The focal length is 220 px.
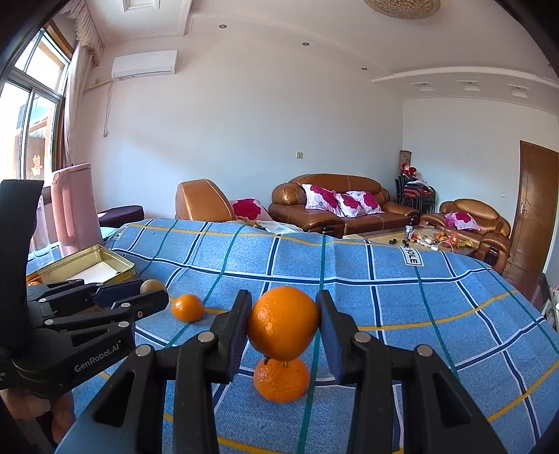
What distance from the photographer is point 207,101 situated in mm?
2028

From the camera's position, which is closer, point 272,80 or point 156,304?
point 156,304

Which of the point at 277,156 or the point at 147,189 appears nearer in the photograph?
the point at 147,189

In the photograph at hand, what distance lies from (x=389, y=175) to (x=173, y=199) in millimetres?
3777

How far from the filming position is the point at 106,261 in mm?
327

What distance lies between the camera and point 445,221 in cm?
239.7

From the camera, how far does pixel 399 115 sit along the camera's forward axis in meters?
3.427

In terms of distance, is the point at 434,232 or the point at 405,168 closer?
the point at 434,232

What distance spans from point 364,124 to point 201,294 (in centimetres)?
381.2

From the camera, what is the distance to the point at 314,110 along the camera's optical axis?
104.62 inches

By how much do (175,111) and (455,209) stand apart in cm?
419.3

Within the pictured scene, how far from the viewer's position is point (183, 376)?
0.169 ft

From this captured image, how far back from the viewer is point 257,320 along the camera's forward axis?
0.311ft

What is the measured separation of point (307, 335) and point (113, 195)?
2710 millimetres

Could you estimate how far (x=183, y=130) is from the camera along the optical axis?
6.691ft

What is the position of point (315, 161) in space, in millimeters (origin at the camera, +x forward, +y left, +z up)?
(2914, -477, 1141)

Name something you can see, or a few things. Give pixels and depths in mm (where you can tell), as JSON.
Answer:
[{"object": "tin", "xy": [100, 257], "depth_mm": 328}, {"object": "pink jug", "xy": [73, 206]}, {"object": "smaller orange", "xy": [188, 307], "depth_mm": 230}]

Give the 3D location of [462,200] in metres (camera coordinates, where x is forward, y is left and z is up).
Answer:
(2.526, -2.932, 0.656)
